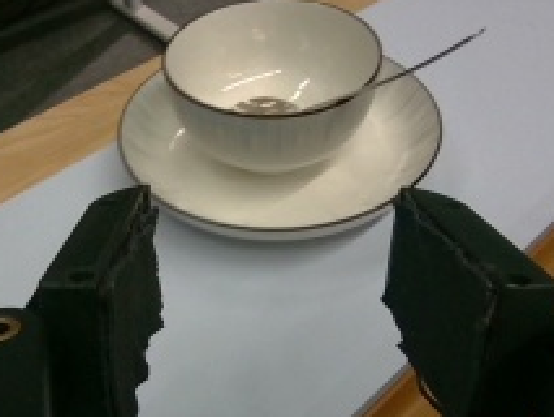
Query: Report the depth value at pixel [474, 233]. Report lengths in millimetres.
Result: 89 millimetres.
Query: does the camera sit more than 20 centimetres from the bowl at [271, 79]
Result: Yes
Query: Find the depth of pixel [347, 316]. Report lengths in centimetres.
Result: About 26.9 centimetres from the camera.
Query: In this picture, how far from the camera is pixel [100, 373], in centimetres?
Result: I'd estimate 7.4 centimetres.
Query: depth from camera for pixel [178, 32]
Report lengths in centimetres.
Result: I'd say 31.4 centimetres.
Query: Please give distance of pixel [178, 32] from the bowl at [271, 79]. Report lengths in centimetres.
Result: It's about 6.4 centimetres.
